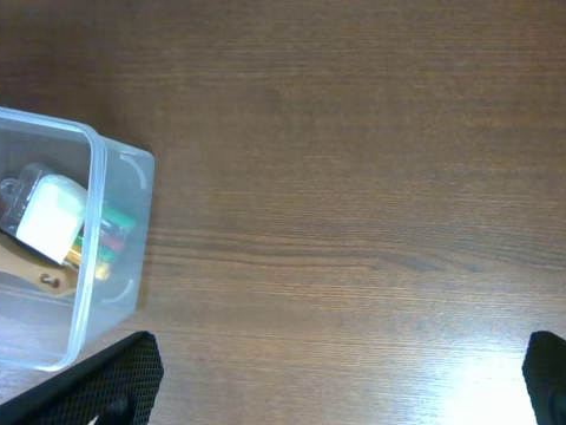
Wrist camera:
is the gripper right of the container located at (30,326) Answer: yes
After a 100 millimetres push forward along its pointing axis, is the end effector still shy of the container? Answer: yes
